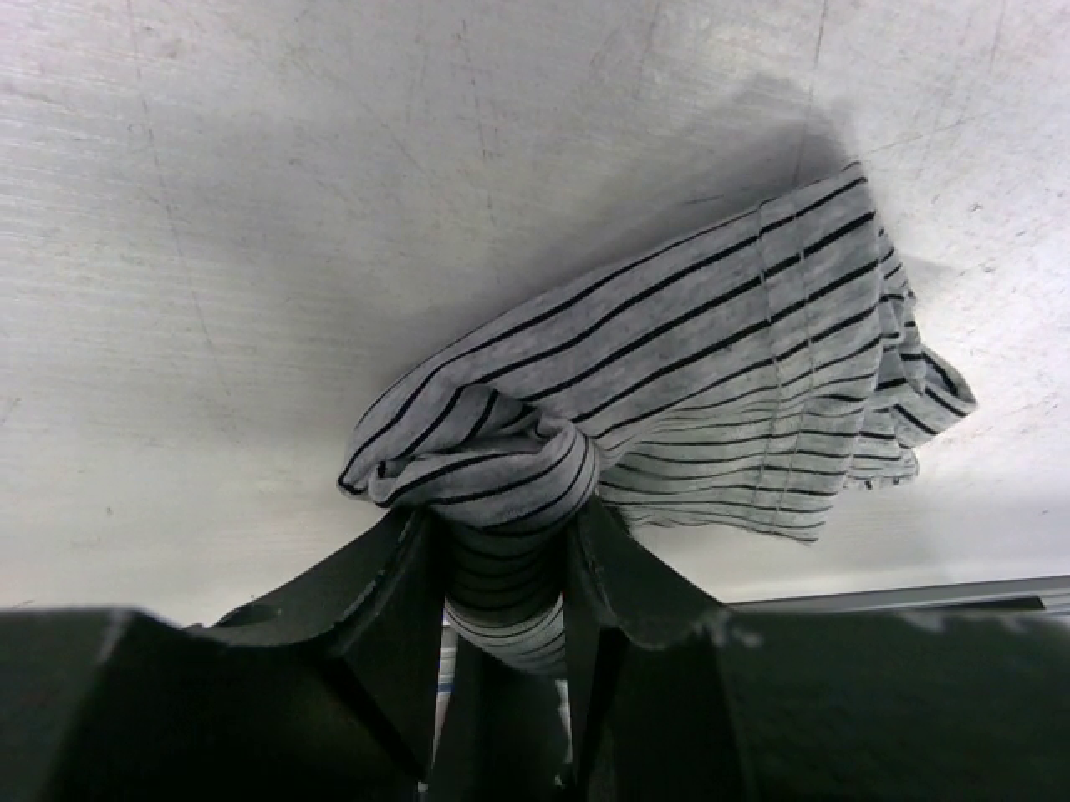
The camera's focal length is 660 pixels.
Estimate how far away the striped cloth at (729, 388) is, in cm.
12.2
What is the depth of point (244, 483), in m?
0.149
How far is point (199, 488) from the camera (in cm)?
14.8
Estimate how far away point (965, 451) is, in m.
0.217
